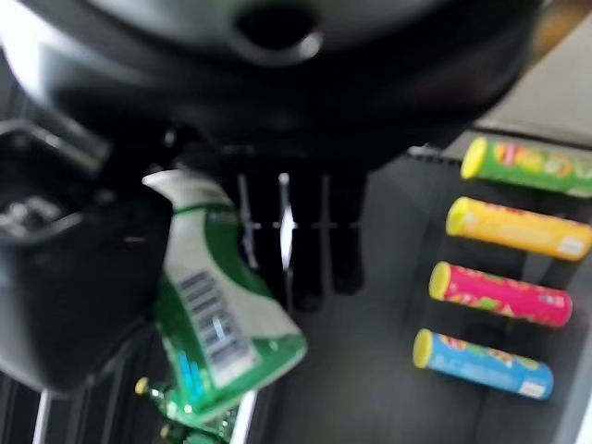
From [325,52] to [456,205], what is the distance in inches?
18.76

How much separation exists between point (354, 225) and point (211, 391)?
0.275 feet

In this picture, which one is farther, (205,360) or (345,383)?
(345,383)

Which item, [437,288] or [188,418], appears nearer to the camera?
[188,418]

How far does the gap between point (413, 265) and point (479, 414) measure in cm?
32.7

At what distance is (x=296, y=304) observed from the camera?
0.119m

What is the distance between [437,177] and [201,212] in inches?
24.32

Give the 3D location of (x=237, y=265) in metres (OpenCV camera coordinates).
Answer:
(-0.018, 0.011, 0.088)

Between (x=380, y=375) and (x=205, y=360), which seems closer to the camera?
(x=205, y=360)

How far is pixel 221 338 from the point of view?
0.247 ft

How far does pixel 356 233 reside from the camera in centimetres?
12.4

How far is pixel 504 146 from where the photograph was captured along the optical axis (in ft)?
1.404

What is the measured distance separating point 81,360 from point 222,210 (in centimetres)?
5.6

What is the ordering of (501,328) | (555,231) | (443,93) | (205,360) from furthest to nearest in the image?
(501,328) → (555,231) → (205,360) → (443,93)

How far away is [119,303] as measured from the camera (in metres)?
0.066

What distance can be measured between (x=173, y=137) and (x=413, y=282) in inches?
24.55

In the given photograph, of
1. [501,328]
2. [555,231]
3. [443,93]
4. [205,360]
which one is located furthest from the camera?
[501,328]

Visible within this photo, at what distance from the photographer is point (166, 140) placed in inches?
2.50

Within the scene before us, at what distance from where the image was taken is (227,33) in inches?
1.69

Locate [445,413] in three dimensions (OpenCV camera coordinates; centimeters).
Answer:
(31.3, 38.0, 58.2)

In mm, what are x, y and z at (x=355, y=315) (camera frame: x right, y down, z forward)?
(134, 186, 616)

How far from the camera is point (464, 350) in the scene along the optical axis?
44.4cm

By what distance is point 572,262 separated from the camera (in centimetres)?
43.9
